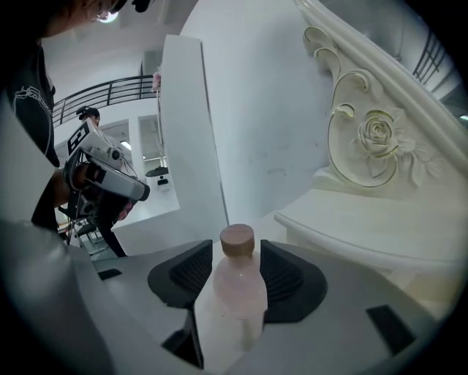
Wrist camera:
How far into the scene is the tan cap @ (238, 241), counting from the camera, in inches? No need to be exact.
3 in

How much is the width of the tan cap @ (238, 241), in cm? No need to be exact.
3 cm

